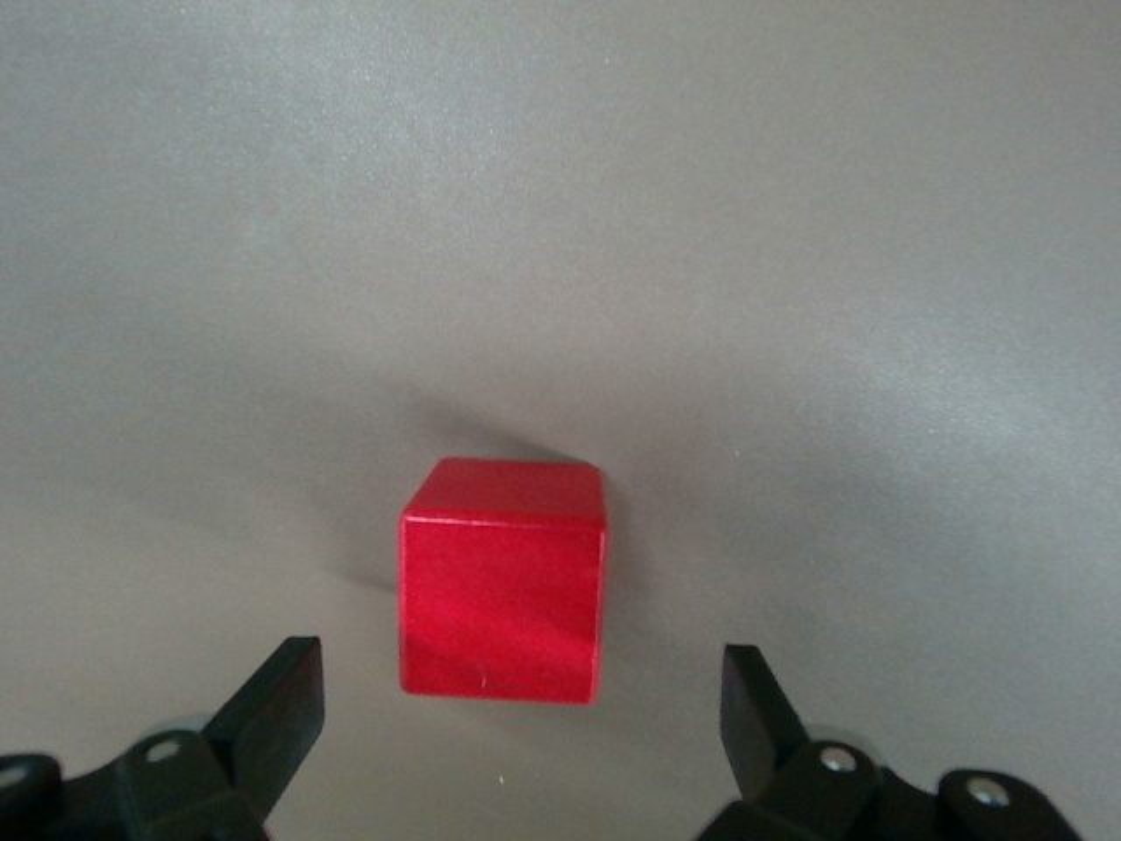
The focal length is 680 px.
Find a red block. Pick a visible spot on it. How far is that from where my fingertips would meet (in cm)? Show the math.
Where the fingertips would meet: pixel (523, 684), depth ≈ 16.4 cm
Red block: pixel (503, 538), depth ≈ 15.4 cm
Forward = object depth − fingertip depth = 15.4 − 16.4 = -1.0 cm
Right of the fingertips ≈ -0.4 cm
Down from the fingertips ≈ -3.7 cm
Straight-line distance = √(forward² + right² + down²) = √((-1.0)² + (-0.4)² + (-3.7)²) = 3.9 cm
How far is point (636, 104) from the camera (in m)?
0.18
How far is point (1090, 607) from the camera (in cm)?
21.2
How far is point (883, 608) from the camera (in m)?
0.21
